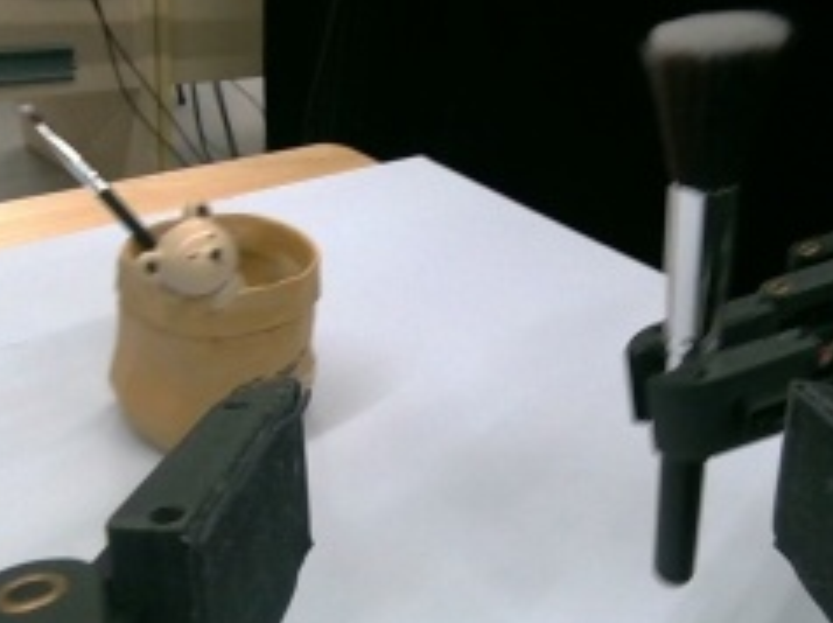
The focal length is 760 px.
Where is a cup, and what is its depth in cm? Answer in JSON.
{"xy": [218, 330], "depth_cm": 28.3}
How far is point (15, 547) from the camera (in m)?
0.264
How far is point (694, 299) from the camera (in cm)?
17.1
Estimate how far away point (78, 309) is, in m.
0.386
